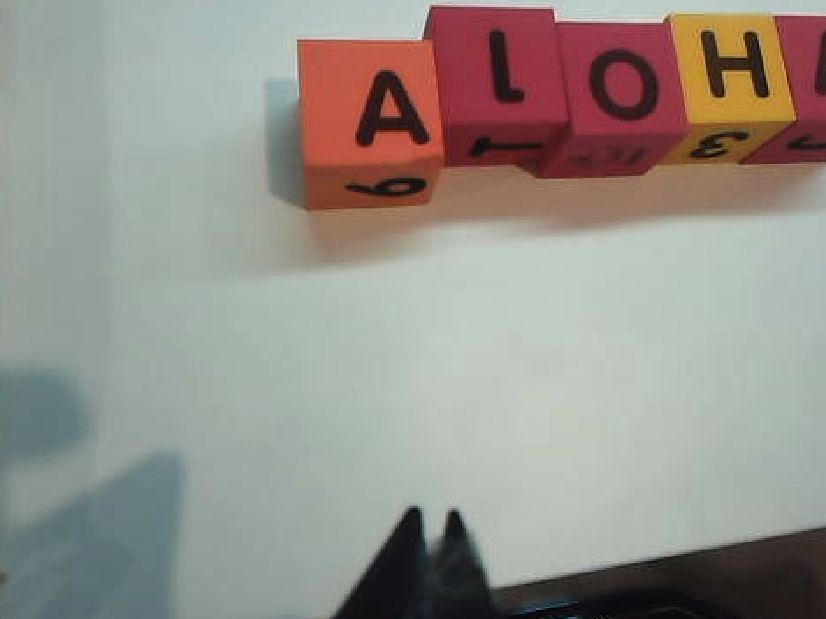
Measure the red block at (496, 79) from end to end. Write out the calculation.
Actual size ≈ 6.6 cm
Edge pixels: (487, 7), (507, 162)
Size in the image = √((507 − 487)² + (162 − 7)²) = 156 px
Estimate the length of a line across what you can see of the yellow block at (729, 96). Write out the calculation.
Actual size ≈ 6.5 cm
Edge pixels: (729, 14), (729, 160)
Size in the image = 160 − 14 = 146 px
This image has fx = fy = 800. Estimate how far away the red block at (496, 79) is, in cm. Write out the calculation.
Distance = focal length × actual size ÷ size in the image = 800 × 6.6 ÷ 156 = 33.8 cm
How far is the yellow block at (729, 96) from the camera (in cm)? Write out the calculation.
Distance = focal length × actual size ÷ size in the image = 800 × 6.5 ÷ 146 = 35.6 cm
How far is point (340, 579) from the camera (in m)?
0.293
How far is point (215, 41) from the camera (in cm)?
34.4
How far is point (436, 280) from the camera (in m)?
0.333
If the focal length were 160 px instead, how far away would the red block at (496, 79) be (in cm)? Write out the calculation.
Distance = focal length × actual size ÷ size in the image = 160 × 6.6 ÷ 156 = 6.8 cm
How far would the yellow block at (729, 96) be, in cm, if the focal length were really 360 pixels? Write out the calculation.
Distance = focal length × actual size ÷ size in the image = 360 × 6.5 ÷ 146 = 16.0 cm
